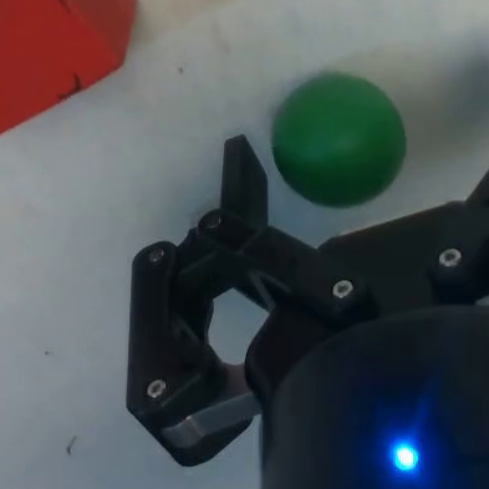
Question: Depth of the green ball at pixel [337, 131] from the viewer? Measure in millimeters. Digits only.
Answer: 230

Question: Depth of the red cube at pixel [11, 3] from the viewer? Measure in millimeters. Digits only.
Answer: 180

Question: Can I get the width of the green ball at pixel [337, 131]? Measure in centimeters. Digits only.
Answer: 4.1

